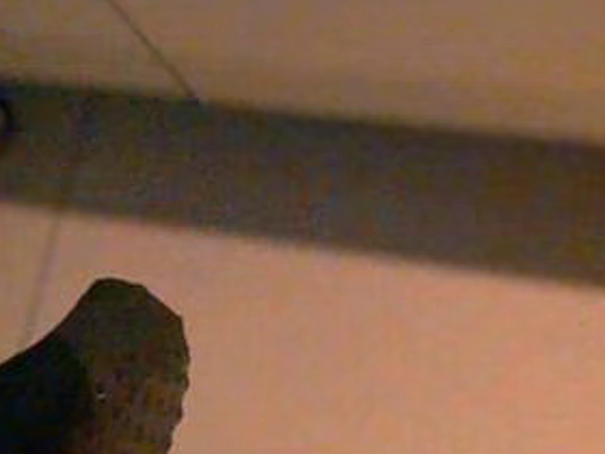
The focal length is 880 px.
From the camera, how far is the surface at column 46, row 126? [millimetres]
Around 842 millimetres.
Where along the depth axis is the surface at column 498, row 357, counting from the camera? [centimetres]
Around 65.6 centimetres.
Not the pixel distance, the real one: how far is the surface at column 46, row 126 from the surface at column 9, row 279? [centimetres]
Around 14.8 centimetres.
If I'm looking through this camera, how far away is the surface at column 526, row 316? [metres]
Around 0.659 metres.
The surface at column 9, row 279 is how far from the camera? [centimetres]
Around 80.3 centimetres.
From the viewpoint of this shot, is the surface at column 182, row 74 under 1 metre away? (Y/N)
Y.
